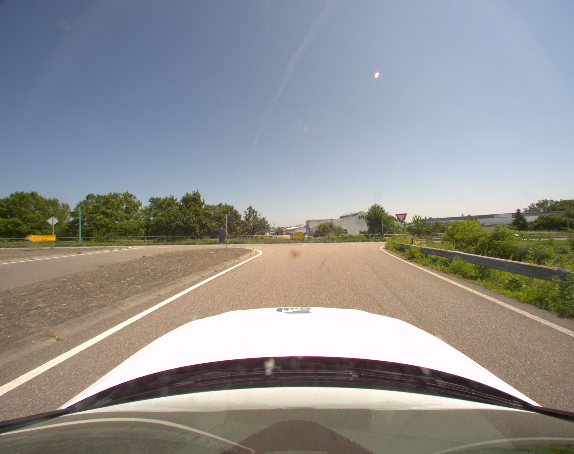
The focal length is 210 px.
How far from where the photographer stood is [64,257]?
43.5ft

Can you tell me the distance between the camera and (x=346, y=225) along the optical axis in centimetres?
7312

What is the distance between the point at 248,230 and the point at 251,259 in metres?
27.4

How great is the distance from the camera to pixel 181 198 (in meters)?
37.8

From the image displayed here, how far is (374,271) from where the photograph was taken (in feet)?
24.7

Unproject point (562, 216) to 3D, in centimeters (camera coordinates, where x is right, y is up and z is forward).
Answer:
(6992, 233, 5523)

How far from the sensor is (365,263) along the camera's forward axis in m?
9.18

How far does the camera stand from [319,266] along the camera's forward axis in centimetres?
856

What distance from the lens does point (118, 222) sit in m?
34.8

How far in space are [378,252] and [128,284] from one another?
1309 centimetres

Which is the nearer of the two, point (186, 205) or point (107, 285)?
point (107, 285)

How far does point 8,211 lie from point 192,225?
1141 inches

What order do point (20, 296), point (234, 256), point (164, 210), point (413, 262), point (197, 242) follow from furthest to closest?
point (164, 210) → point (197, 242) → point (234, 256) → point (413, 262) → point (20, 296)

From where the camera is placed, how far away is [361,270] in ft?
25.0

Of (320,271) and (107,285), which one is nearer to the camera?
(107,285)

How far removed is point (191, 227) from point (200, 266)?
30.5 metres

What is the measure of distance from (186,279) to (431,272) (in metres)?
7.94

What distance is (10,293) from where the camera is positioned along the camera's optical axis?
15.5ft

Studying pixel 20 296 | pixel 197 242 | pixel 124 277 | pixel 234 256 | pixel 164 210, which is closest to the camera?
pixel 20 296

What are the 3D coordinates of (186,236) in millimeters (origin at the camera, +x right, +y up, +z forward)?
(-17484, -1718, 35962)

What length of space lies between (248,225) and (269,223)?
4.58m

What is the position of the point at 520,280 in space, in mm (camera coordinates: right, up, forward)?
(5581, -1300, 5214)
